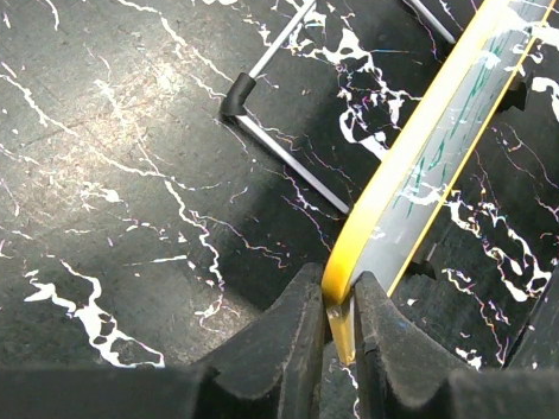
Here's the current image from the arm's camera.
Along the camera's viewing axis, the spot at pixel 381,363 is 7.7 centimeters out.
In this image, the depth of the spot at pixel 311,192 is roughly 31.6 centimeters.
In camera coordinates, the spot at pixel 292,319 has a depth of 10.2 centimeters.
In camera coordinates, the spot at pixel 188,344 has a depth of 28.6 centimeters.
